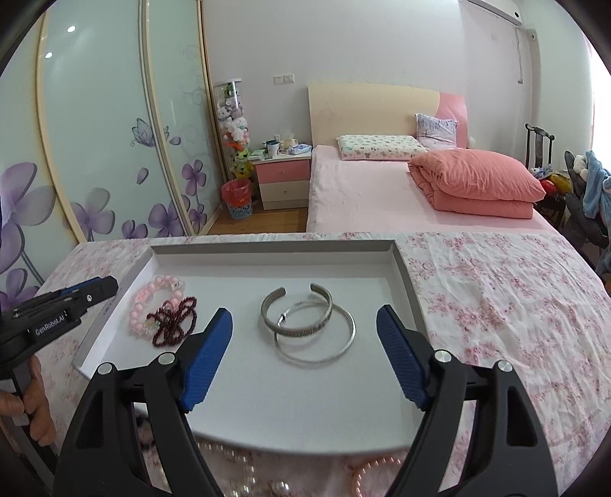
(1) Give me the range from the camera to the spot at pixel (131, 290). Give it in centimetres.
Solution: The depth is 24.2 centimetres.
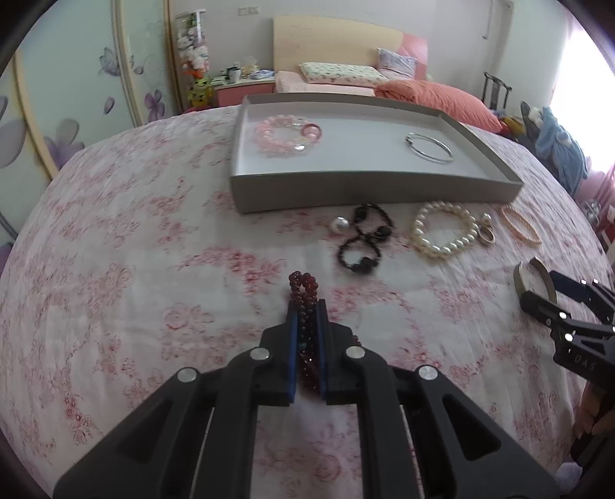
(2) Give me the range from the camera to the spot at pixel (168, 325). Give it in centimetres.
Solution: The depth is 11.8 centimetres.
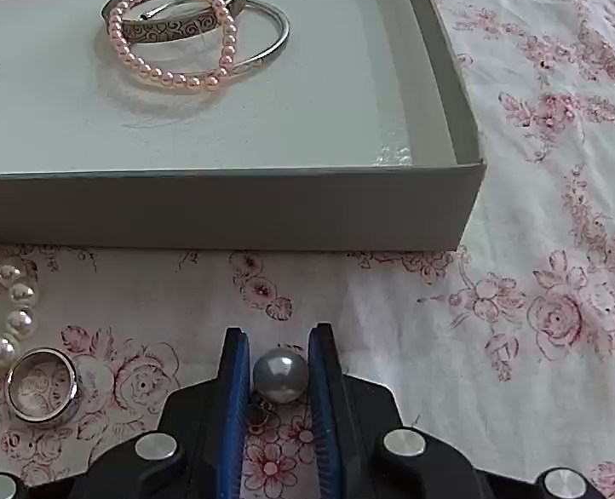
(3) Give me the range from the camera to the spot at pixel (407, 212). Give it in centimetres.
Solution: The depth is 13.1 centimetres.
